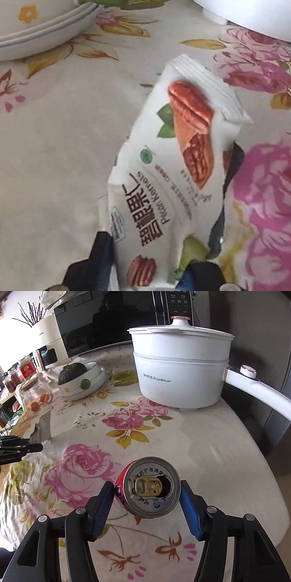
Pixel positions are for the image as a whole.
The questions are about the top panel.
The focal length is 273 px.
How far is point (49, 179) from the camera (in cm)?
16.3
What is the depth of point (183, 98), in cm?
10.3
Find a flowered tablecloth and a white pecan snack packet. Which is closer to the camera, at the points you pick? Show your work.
Flowered tablecloth: at (0, 177), depth ≈ 15.9 cm
White pecan snack packet: at (177, 177), depth ≈ 10.5 cm
Depths: 10.5 < 15.9
Closer to the camera: white pecan snack packet
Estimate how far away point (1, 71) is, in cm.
21.5
